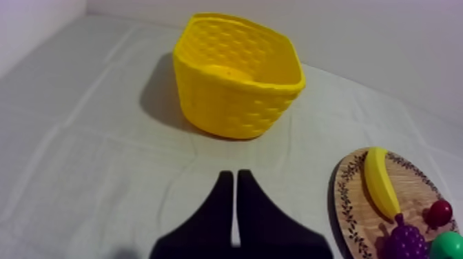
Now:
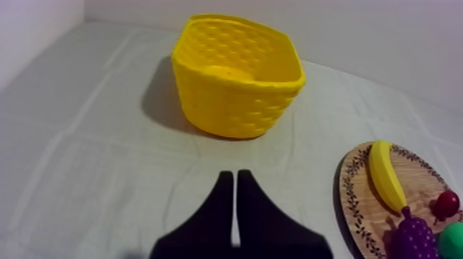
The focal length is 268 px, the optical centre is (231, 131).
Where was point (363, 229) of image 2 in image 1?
[356, 234]
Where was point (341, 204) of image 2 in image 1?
[335, 208]
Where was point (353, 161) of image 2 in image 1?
[349, 166]
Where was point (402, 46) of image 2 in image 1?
[401, 54]
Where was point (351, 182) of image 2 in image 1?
[345, 187]
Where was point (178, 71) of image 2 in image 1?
[179, 69]
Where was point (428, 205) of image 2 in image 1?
[421, 213]
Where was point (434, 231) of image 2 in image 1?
[426, 239]
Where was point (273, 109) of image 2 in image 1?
[271, 111]
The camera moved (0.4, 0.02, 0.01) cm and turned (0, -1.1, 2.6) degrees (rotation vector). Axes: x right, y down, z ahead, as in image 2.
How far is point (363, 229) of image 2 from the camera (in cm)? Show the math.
In image 1: (356, 234)
Lens distortion: too large to triangulate
Depth ≈ 31.9 cm
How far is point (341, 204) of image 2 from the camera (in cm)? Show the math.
In image 1: (335, 208)
Lens distortion: too large to triangulate
Depth ≈ 34.2 cm
